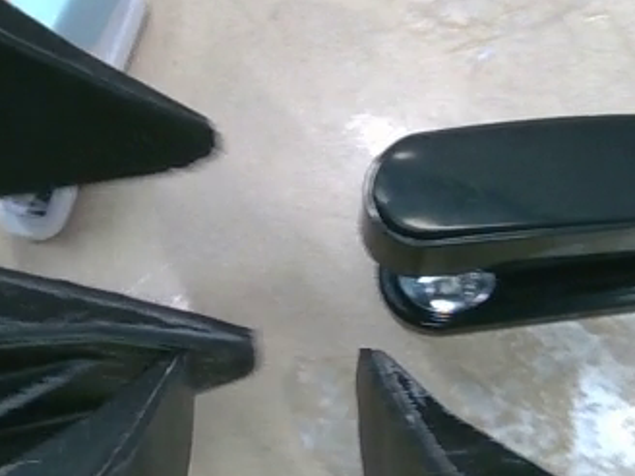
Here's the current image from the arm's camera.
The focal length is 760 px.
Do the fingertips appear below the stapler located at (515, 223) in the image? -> Yes.
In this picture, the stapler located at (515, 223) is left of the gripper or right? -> It's right for the stapler located at (515, 223).
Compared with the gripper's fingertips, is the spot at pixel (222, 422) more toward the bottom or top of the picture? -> The spot at pixel (222, 422) is nearer the bottom of the picture than the gripper's fingertips.
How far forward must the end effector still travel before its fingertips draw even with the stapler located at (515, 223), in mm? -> That'd be 26 mm.
